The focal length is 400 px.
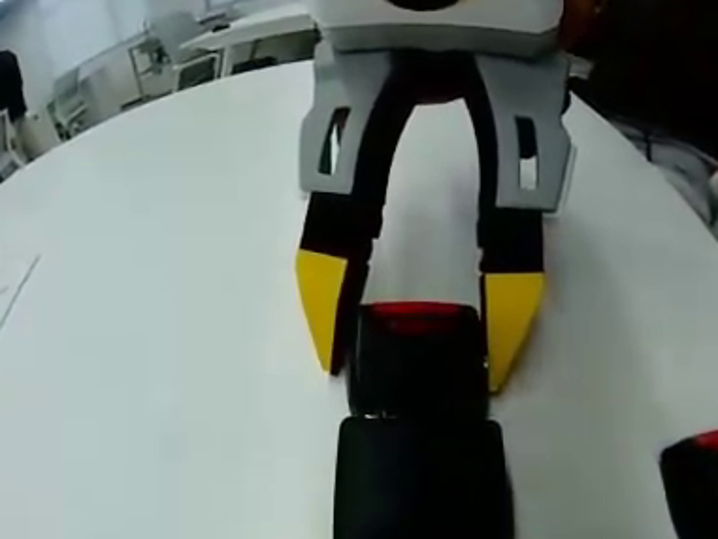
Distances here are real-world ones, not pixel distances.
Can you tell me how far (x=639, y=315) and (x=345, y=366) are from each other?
147 mm

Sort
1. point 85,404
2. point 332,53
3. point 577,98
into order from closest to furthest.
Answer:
point 332,53
point 85,404
point 577,98

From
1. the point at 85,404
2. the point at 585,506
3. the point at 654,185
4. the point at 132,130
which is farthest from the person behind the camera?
the point at 132,130

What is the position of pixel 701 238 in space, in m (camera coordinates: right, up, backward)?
(0.238, 0.041, -0.209)

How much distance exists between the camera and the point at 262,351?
0.17m

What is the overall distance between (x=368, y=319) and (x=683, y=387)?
146 millimetres

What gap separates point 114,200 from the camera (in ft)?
1.06

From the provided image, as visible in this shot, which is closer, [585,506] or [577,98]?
[585,506]

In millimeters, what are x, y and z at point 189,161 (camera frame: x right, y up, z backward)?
(-158, 109, -344)

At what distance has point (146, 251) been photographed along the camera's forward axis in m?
0.25

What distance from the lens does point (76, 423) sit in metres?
0.16

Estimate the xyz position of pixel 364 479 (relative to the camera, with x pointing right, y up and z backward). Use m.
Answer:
(0.001, -0.057, -0.098)

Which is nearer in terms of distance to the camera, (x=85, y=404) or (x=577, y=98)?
(x=85, y=404)

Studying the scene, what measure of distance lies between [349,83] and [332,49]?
1.7 cm

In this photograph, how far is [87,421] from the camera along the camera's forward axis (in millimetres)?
156

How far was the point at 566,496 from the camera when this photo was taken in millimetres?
108

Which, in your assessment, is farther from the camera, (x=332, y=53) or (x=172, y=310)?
(x=172, y=310)

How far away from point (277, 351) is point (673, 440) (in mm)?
176

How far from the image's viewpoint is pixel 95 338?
0.643 ft

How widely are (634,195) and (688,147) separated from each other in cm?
51.0

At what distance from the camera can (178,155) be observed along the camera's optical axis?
1.193 feet

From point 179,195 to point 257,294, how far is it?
0.506ft

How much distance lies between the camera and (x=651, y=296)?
6.78 inches
